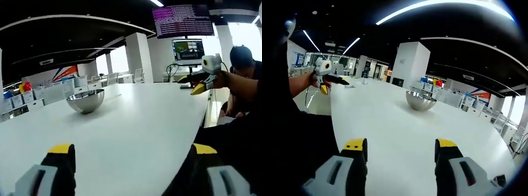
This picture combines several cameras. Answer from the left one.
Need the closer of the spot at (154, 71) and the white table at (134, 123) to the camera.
The white table at (134, 123) is nearer.
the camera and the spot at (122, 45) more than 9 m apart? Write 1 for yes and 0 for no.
0
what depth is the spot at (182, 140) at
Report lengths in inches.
8 in, roughly.
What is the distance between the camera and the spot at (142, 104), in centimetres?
Depth: 50 cm.
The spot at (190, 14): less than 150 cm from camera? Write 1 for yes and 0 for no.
1
